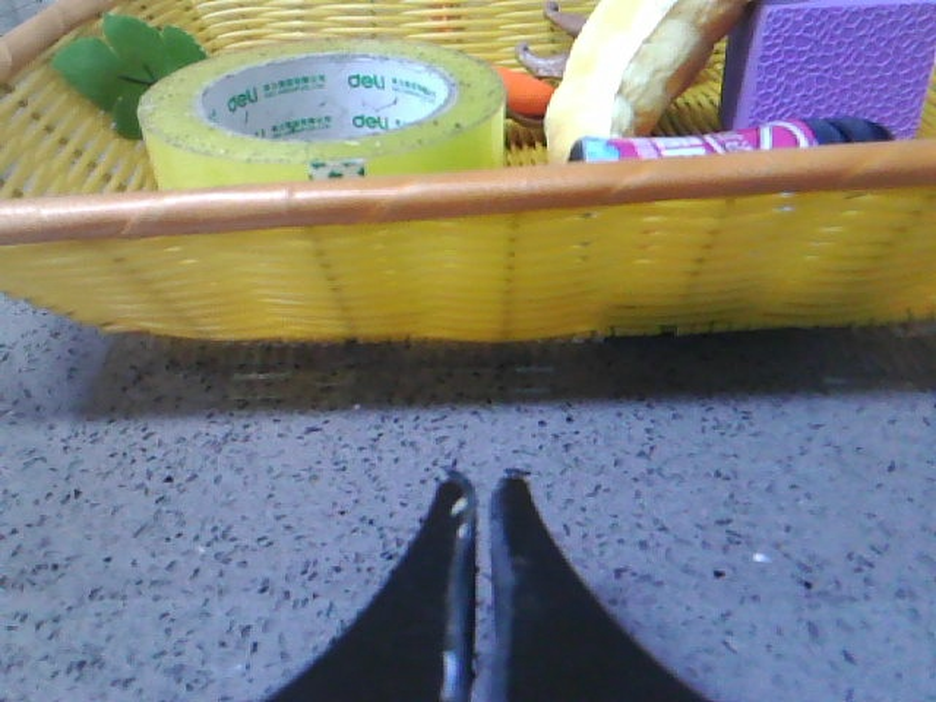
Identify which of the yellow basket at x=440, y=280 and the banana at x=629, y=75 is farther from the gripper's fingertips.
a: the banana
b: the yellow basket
a

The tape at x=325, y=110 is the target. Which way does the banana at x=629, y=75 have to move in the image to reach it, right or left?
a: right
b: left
b

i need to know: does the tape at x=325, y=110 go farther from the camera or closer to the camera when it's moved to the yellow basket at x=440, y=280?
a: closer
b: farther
a

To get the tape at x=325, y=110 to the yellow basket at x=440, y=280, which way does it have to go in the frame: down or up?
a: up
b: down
b

